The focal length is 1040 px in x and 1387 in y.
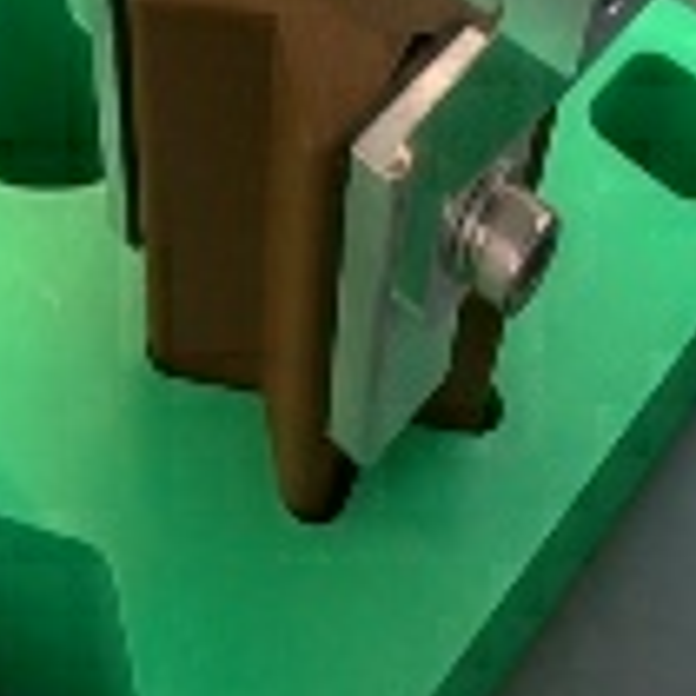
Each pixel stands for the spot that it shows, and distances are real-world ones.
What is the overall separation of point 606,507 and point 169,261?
0.092 m

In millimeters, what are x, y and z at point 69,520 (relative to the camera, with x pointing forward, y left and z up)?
(143, 40, -18)

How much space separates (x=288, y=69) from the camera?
0.406ft

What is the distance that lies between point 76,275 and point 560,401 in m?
0.078

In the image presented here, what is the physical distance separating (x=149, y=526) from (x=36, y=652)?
38 mm

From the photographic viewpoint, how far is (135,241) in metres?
0.153

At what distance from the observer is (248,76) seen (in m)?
0.131

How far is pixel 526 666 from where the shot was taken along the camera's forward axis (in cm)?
20.5

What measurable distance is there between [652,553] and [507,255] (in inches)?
4.91

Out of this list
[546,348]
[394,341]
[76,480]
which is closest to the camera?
[394,341]

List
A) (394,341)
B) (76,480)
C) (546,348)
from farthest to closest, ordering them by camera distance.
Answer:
(546,348)
(76,480)
(394,341)

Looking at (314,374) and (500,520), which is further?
(500,520)

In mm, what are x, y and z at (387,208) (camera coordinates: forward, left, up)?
(112, -4, 11)

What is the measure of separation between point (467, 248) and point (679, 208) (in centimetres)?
8.8

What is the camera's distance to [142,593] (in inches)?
5.44

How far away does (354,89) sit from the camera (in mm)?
122

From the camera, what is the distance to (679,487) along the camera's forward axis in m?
0.234

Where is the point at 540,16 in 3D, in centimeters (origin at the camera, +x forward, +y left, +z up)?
(10.6, -1.8, 2.4)

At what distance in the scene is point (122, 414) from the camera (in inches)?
6.02

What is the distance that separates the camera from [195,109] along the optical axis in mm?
134

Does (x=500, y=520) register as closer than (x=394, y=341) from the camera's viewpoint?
No

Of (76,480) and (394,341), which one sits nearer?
(394,341)

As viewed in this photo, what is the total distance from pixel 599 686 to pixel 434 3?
11.6cm
